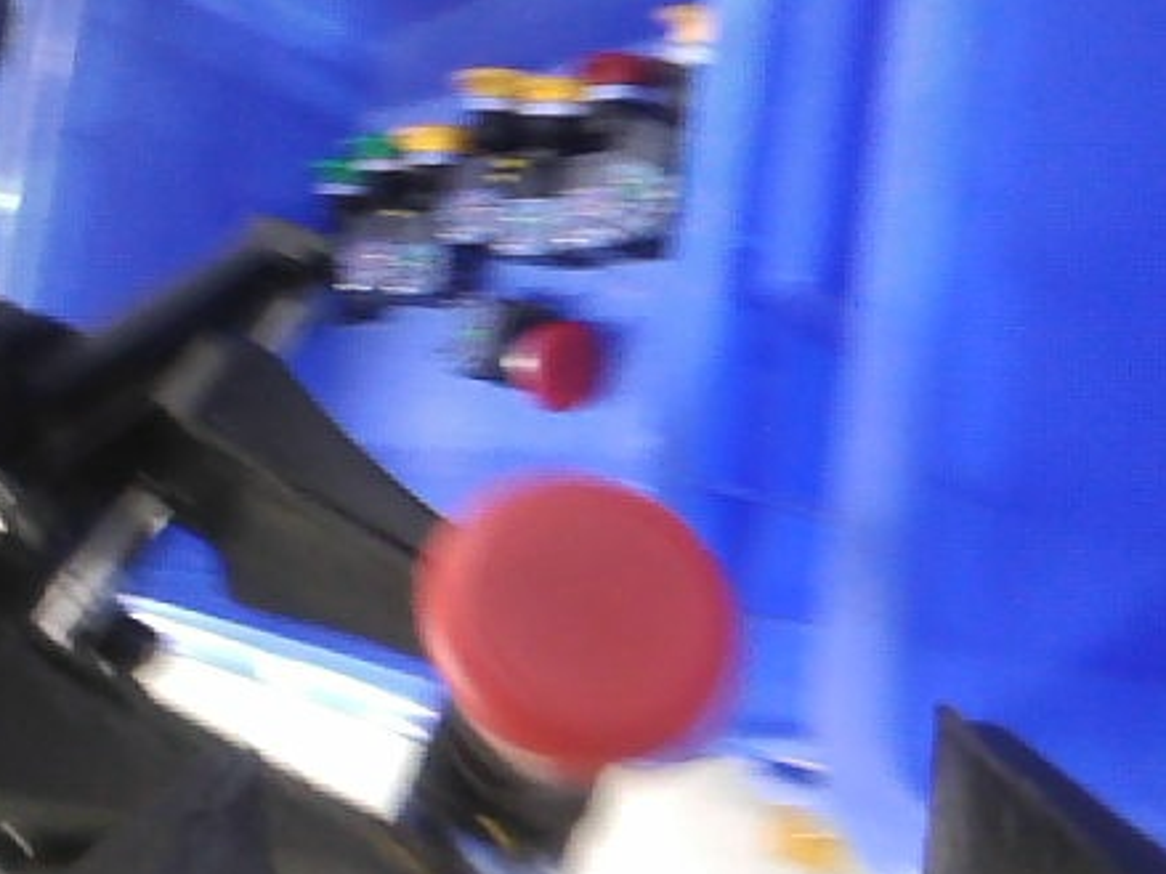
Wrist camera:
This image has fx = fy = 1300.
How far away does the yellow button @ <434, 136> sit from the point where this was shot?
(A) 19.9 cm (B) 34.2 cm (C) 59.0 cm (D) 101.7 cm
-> C
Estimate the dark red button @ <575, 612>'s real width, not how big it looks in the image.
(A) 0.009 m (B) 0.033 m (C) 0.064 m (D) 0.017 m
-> B
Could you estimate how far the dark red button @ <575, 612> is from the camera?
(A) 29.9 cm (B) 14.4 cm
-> B
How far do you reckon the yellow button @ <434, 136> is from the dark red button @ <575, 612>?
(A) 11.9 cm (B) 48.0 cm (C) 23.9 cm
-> B
